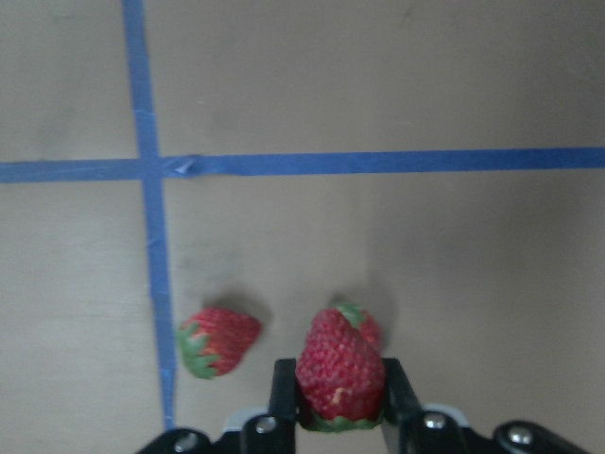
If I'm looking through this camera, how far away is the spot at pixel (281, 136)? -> 0.205 m
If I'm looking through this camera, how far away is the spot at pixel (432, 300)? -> 0.216 m
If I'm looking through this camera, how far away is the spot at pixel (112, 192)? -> 0.210 m
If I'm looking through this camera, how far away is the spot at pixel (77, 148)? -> 0.206 m
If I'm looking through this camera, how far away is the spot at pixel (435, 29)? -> 0.196 m
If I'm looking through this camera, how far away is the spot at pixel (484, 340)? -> 0.219 m
